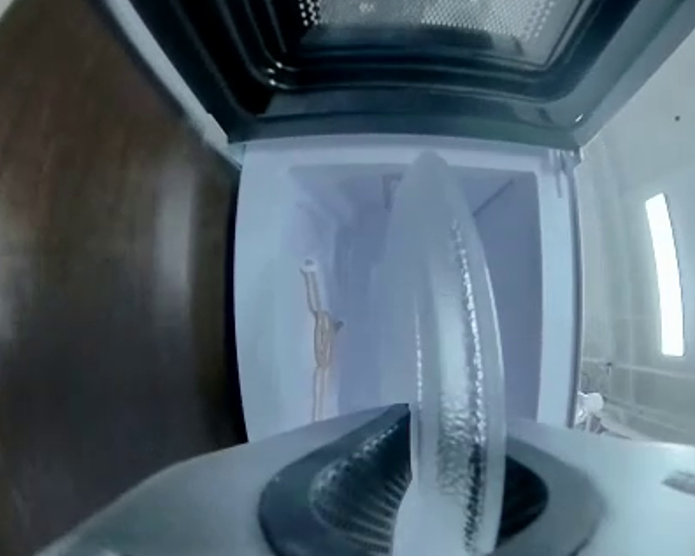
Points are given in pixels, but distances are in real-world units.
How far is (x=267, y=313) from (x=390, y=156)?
13.1 cm

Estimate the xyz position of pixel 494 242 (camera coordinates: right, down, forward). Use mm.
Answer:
(117, -29, 191)

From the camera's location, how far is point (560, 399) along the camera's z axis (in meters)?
0.13

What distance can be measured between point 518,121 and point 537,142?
0.02 meters

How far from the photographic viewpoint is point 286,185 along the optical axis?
181mm

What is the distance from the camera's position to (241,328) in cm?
18.2

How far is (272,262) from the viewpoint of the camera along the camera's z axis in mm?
181

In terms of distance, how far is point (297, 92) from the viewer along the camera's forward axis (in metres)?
0.13

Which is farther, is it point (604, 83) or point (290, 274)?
point (290, 274)

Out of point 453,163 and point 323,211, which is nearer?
point 453,163

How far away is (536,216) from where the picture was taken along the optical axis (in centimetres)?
14.6

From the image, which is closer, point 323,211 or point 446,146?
point 446,146

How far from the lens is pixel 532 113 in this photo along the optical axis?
113mm

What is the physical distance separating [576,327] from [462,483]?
136 mm

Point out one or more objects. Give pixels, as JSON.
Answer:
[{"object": "plate", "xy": [450, 342]}, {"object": "dark brown wooden table", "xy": [71, 288]}]

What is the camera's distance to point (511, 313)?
17.0 centimetres

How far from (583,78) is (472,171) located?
0.290 ft

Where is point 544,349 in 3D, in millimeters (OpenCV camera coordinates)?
(126, 48, 138)
